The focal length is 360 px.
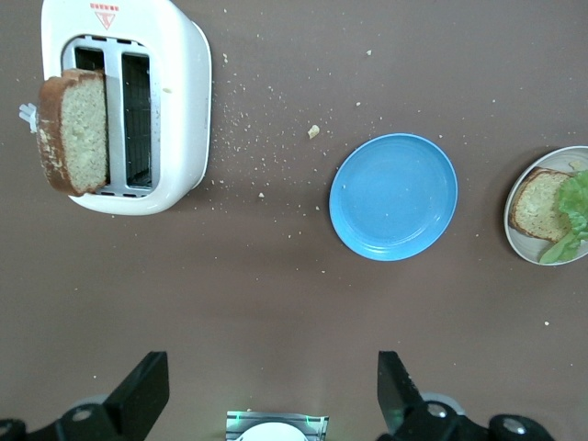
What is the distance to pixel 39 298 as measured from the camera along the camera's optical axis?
0.568 meters

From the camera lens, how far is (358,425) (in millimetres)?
705

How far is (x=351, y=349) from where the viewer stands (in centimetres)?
64.5

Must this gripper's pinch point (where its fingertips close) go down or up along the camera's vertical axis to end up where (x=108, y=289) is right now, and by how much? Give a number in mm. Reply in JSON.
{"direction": "down", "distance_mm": 44}

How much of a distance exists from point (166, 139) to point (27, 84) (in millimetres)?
279

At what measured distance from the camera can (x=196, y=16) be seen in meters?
0.464

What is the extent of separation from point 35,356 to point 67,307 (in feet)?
0.384

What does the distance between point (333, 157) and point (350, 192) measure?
59 millimetres

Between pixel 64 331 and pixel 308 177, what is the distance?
0.479 m

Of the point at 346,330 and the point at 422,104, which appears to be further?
the point at 346,330

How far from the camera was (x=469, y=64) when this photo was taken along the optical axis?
1.669ft

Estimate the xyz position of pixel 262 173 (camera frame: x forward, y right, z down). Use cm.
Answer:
(53.4, -5.2, -7.7)

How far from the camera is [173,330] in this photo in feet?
1.988

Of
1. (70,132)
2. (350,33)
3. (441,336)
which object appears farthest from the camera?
(441,336)

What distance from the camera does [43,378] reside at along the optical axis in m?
0.617

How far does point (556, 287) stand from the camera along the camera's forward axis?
63.6cm

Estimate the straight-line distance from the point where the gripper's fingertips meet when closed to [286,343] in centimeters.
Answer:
48.9

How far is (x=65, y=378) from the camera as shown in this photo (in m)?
0.620

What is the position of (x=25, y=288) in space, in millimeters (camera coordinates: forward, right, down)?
(562, -433, 103)

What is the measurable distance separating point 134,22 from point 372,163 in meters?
0.350

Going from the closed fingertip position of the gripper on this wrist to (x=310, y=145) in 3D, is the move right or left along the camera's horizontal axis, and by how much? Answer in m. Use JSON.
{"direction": "right", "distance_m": 0.030}

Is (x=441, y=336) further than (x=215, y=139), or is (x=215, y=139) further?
(x=441, y=336)

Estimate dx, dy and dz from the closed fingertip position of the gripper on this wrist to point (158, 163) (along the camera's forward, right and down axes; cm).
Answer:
(19.7, -13.1, -12.5)

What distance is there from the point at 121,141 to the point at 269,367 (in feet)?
1.535

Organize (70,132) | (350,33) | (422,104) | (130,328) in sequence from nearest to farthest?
(70,132)
(350,33)
(422,104)
(130,328)

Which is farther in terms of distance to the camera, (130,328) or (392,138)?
(130,328)

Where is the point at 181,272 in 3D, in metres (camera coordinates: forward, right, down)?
(0.573, -0.187, 0.077)
